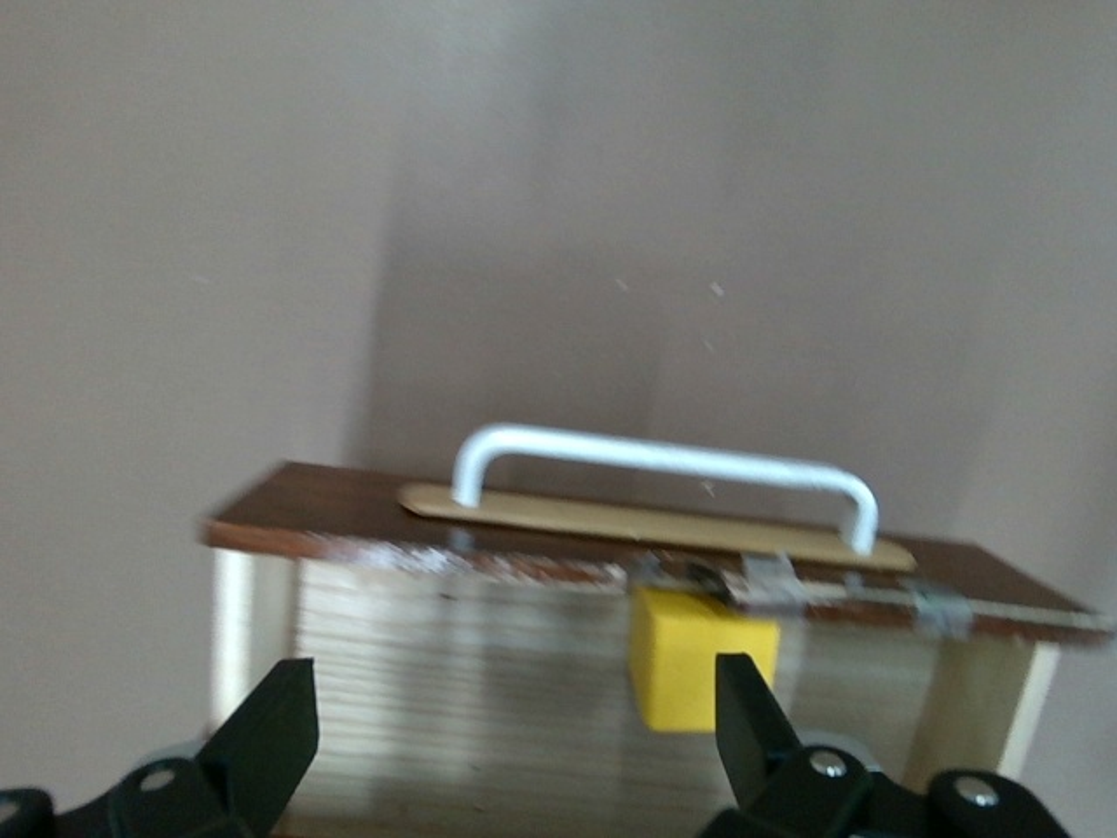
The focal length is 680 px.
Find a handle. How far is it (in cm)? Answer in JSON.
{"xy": [498, 440], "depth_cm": 25.3}
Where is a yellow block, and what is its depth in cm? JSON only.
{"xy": [681, 629], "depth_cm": 24.1}
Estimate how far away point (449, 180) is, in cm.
36.8
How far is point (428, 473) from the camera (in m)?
0.408
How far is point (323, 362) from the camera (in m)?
0.388
